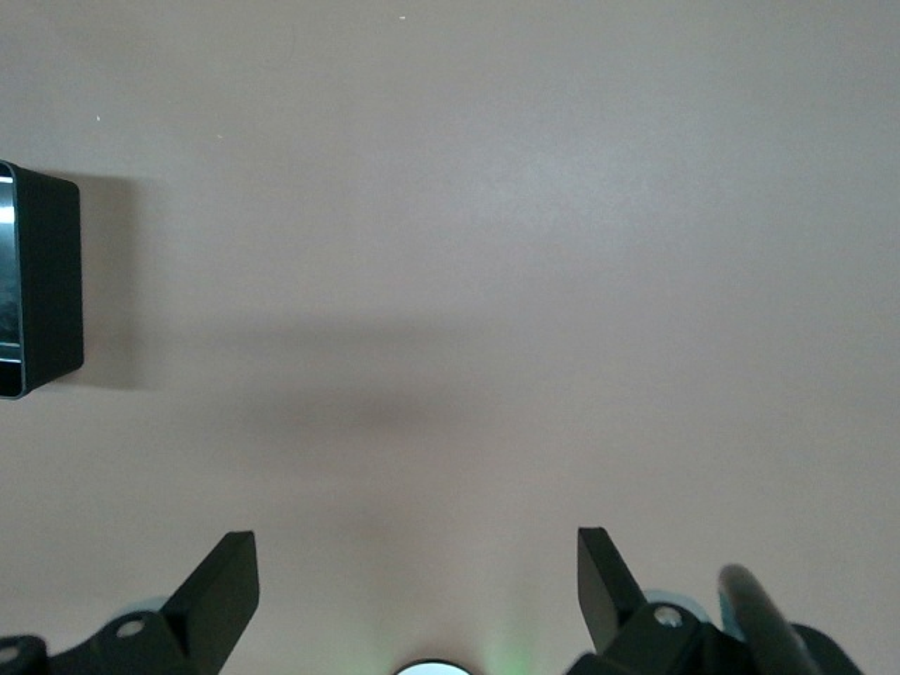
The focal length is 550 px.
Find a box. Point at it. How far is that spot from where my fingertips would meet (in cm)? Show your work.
Where the fingertips would meet: at (417, 537), depth ≈ 16.4 cm
Box: at (42, 283), depth ≈ 55.6 cm
Forward = object depth - fingertip depth = 55.6 - 16.4 = 39.2 cm
Right of the fingertips ≈ -41.3 cm
Down from the fingertips ≈ -11.8 cm
Total distance = sqrt(forward^2 + right^2 + down^2) = sqrt(39.2^2 + (-41.3)^2 + (-11.8)^2) = 58.2 cm
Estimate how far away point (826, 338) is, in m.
0.626
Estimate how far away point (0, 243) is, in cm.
59.7
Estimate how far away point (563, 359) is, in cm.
64.0
